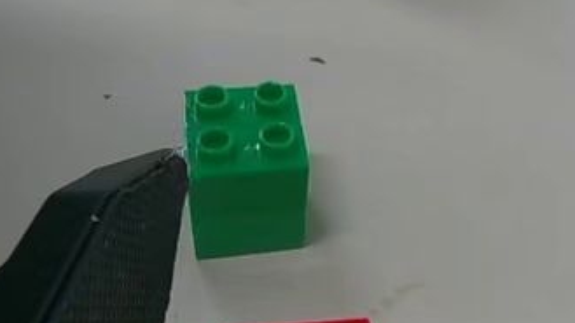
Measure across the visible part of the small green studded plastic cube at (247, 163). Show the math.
True size ~ 4.6 cm
Edge pixels: (243, 87), (253, 251)
Size in pixels = sqrt((253 - 243)**2 + (251 - 87)**2) = 164 px
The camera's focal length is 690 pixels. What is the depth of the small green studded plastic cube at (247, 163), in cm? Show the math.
Distance from the camera = focal length * true size / size in pixels = 690 * 4.6 / 164 = 19.4 cm
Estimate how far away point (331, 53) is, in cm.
25.3
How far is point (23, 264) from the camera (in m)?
0.066
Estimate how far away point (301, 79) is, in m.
0.242
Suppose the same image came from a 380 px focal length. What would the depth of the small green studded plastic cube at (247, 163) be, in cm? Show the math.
Distance from the camera = focal length * true size / size in pixels = 380 * 4.6 / 164 = 10.7 cm
